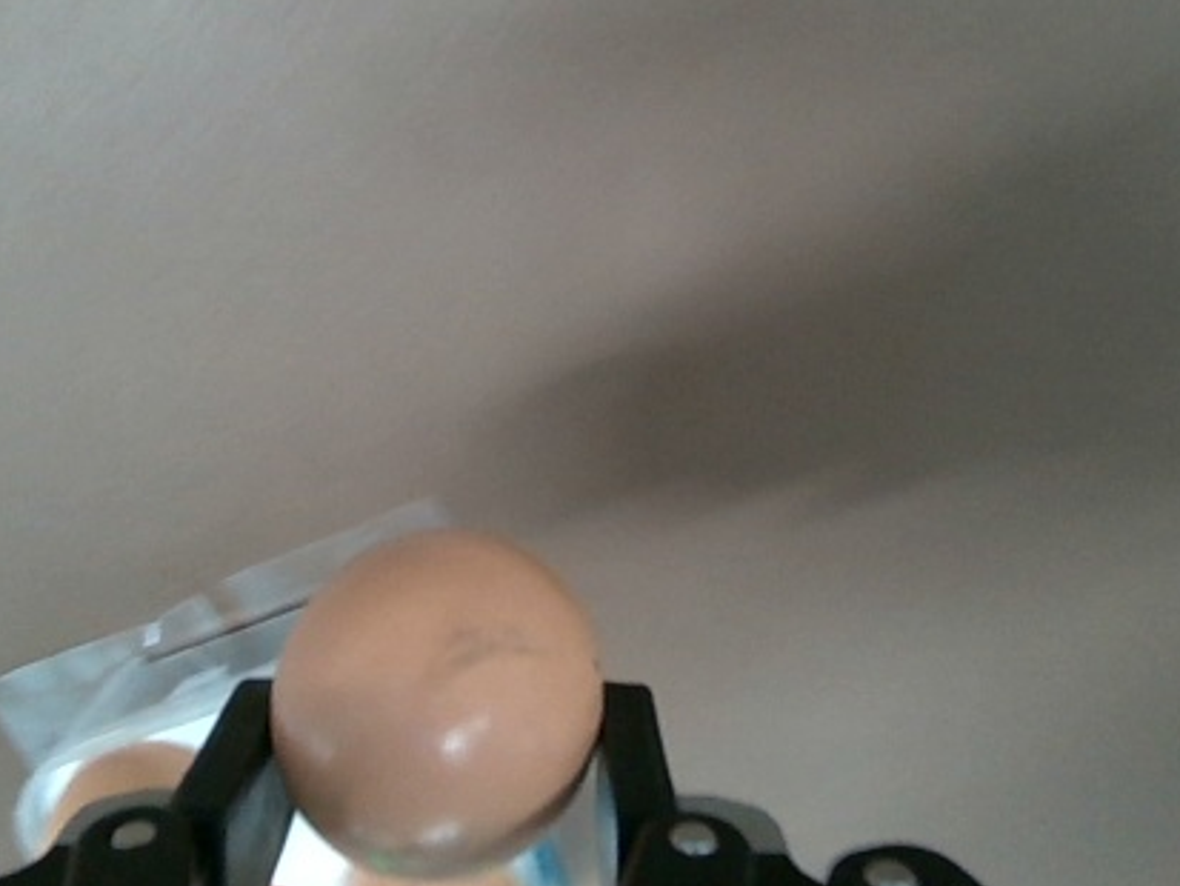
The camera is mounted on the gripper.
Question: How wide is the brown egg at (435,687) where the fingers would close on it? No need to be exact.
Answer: 0.04 metres

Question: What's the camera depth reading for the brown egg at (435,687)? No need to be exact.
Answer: 0.13 metres

